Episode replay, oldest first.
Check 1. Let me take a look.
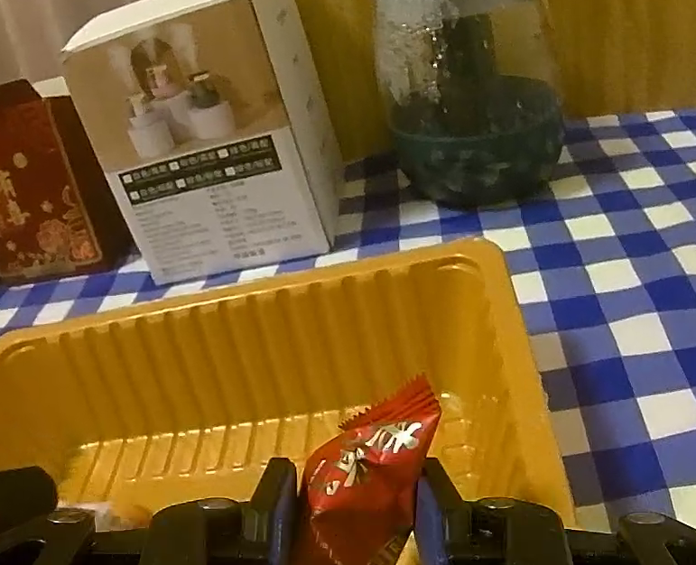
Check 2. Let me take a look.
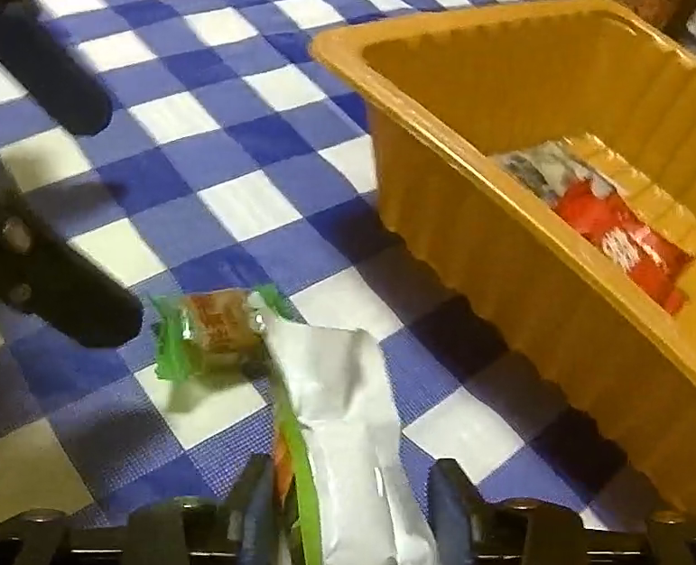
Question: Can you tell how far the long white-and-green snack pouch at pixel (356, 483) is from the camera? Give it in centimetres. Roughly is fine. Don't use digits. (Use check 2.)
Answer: thirteen centimetres

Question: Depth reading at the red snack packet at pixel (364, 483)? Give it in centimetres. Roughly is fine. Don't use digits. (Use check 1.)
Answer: thirteen centimetres

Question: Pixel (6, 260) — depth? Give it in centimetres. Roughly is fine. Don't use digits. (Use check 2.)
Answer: eleven centimetres

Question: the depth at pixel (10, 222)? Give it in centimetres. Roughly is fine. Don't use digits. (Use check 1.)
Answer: forty-nine centimetres

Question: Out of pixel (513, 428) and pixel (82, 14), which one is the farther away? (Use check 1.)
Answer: pixel (82, 14)

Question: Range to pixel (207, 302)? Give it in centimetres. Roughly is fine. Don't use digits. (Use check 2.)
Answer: nineteen centimetres

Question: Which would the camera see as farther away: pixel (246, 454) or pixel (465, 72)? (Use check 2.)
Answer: pixel (465, 72)

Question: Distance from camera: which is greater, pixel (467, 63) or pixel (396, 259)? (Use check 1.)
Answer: pixel (467, 63)

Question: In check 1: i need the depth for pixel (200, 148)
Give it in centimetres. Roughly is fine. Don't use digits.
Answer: forty-two centimetres

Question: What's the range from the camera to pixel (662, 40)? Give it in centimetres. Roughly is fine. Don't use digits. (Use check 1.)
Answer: fifty centimetres

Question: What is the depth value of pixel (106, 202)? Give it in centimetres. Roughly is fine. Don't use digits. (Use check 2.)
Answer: twenty-two centimetres

